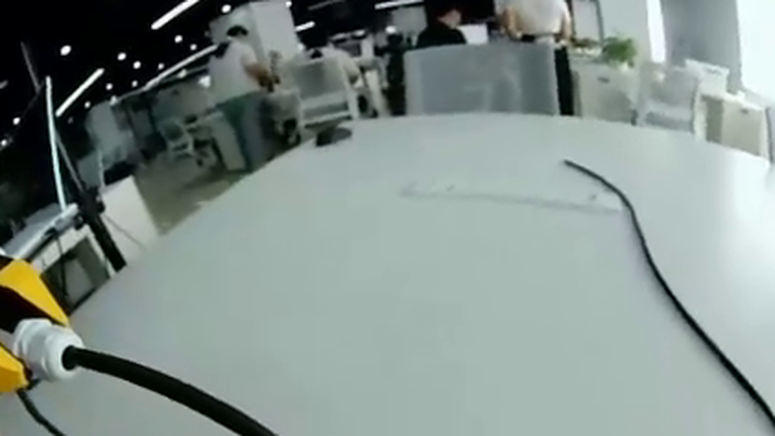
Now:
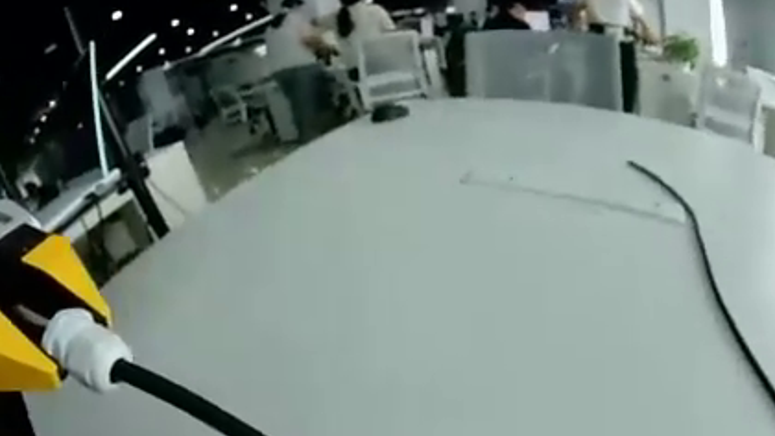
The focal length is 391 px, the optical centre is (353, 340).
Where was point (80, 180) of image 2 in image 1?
[37, 216]
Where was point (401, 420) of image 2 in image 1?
[364, 413]
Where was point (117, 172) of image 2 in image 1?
[74, 207]
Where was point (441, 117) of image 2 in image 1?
[384, 135]
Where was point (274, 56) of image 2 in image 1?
[218, 86]
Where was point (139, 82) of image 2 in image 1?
[87, 118]
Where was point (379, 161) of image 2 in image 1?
[325, 182]
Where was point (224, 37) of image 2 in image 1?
[169, 69]
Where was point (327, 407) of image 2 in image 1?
[293, 409]
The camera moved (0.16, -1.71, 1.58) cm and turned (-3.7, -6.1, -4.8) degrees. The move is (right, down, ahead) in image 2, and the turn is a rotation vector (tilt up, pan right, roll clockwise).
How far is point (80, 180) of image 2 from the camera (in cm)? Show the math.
Match in image 1: (37, 216)
Lens distortion: too large to triangulate
Depth ≈ 59.4 cm
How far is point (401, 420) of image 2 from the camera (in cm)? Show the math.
Match in image 1: (364, 413)
Lens distortion: small
Corrected for the turn = (364, 413) rotated by (3.7, 6.1, 4.8) degrees = (400, 390)
Shift in y = 390 - 420 = -30 px
Pixels from centre = 390 - 340 = 50 px
Depth = (focal length · move down - pixels from centre · move ahead) / shift = (391 · (-1.71) - 50 · 1.58) / (-30) = (-668.61 - 79) / (-30) = -747.61 / (-30) = 24.9 cm
